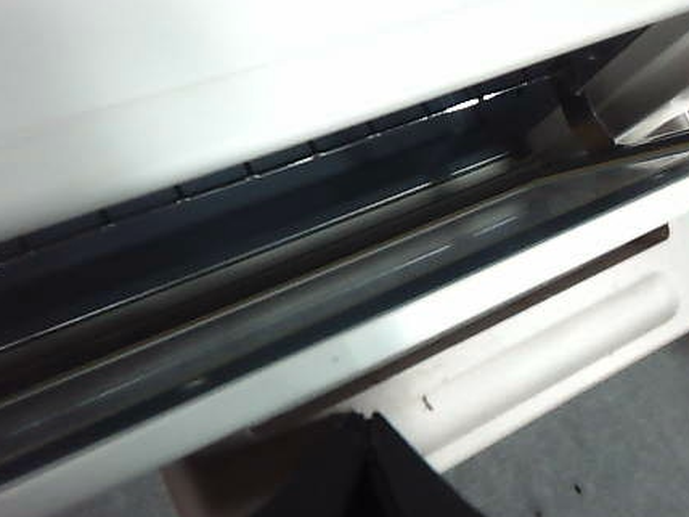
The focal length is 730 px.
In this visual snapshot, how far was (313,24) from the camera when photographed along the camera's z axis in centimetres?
12.7

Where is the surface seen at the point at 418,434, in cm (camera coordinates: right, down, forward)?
(1.5, 3.7, 15.0)

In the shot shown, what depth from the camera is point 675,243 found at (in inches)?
7.08

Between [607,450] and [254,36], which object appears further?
[607,450]

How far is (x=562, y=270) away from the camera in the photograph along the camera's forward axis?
133 millimetres

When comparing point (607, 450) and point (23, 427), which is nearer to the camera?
point (23, 427)

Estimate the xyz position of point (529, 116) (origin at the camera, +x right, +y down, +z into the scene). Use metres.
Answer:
(0.069, -0.053, 0.275)

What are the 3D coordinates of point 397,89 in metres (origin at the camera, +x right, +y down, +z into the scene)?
(0.009, -0.029, 0.128)

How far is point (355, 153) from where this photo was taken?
0.271 metres

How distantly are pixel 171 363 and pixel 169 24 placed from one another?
0.275 ft

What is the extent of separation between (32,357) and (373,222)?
12.6 cm

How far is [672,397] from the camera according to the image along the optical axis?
360 millimetres

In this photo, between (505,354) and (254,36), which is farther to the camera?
(505,354)

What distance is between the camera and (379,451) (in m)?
0.111

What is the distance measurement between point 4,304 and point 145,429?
0.148 meters

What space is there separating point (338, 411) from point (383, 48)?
0.222 feet

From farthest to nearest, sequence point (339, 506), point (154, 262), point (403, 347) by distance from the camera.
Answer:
1. point (154, 262)
2. point (403, 347)
3. point (339, 506)

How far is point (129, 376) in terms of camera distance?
0.581 feet

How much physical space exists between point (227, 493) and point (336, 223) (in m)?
0.156

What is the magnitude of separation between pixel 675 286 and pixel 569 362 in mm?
37

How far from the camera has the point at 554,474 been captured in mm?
333

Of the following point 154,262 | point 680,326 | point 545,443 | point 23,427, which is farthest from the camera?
point 545,443

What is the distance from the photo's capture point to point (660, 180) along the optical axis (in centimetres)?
15.2
